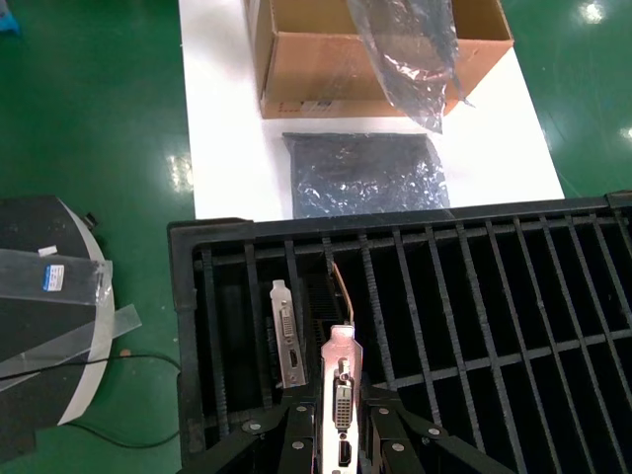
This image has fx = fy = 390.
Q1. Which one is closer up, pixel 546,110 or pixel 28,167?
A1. Pixel 28,167.

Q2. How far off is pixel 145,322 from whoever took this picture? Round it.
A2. 42 inches.

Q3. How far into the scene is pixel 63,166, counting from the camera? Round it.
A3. 44 inches.

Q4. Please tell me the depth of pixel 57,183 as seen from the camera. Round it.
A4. 43 inches.

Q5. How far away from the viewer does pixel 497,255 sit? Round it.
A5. 17 inches.

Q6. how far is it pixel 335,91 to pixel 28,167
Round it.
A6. 41 inches.

